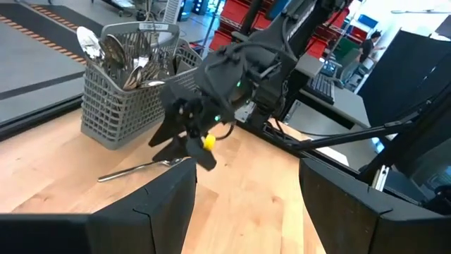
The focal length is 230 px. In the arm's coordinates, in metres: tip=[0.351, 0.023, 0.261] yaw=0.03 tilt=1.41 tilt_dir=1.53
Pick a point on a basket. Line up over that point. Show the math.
Basket: pixel (121, 112)
Where the gripper would land: below the picture
Gap right in the picture ≈ -0.140 m
Gap up in the picture ≈ 0.268 m
Picture right, in the arm's axes = (cos(yaw), sin(yaw)) = (cos(0.03), sin(0.03)) = (1.000, 0.030)
Picture up, in the arm's axes = (-sin(yaw), cos(yaw)) = (-0.030, 1.000)
Move = gap right * picture right + gap up * picture up = -0.140 * (1.000, 0.030) + 0.268 * (-0.030, 1.000) = (-0.148, 0.264) m
New position = tip + move = (0.351, 0.023) + (-0.148, 0.264) = (0.203, 0.287) m
Distance to move = sqrt((-0.148)^2 + 0.264^2) = 0.303 m
Lined up already (within 0.02 m)? 0.303 >= 0.02, so no
